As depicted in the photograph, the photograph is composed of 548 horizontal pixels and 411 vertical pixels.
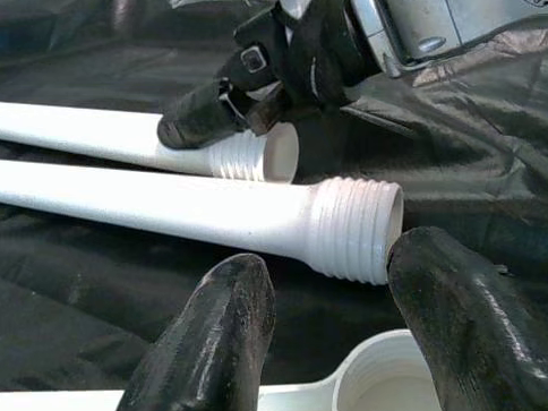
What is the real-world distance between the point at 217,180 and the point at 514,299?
0.713 ft

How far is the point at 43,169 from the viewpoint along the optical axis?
31.7 centimetres

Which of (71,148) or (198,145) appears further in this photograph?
(71,148)

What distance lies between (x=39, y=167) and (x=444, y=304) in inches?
12.31

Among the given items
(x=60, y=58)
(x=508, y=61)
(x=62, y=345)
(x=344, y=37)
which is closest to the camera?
(x=344, y=37)

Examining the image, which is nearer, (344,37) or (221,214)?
(344,37)

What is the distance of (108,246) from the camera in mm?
286

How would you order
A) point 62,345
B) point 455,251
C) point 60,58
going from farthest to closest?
1. point 60,58
2. point 62,345
3. point 455,251

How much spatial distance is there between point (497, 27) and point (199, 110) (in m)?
0.148

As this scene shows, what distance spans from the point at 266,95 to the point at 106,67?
10.58 inches

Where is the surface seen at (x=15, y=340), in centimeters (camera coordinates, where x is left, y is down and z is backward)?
(13.7, 7.2, -24.6)

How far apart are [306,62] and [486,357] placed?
0.165 m

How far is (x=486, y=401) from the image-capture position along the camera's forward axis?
63mm

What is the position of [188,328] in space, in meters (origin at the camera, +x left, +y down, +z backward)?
(0.013, 0.019, -0.069)

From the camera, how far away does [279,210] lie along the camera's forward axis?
0.241 m

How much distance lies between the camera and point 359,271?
222 millimetres

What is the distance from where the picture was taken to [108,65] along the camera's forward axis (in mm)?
444

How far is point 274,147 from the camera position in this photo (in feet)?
0.881

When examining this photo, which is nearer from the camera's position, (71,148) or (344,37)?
(344,37)

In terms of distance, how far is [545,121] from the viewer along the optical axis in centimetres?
28.7

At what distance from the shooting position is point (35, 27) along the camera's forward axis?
18.98 inches

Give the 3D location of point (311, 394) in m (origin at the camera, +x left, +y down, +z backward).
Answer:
(-0.015, 0.072, -0.173)

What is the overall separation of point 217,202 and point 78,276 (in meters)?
0.095
